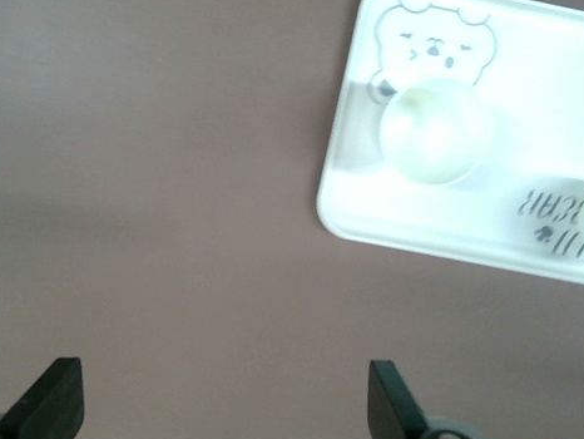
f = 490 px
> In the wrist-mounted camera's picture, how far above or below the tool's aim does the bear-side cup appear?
0.10 m up
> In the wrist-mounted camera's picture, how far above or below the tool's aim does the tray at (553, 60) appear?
0.16 m up
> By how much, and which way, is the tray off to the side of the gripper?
0.26 m right
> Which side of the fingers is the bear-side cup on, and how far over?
0.16 m right
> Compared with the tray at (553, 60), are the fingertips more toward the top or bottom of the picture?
bottom
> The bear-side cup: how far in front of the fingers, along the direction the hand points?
0.25 m
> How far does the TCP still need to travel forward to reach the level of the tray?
0.25 m
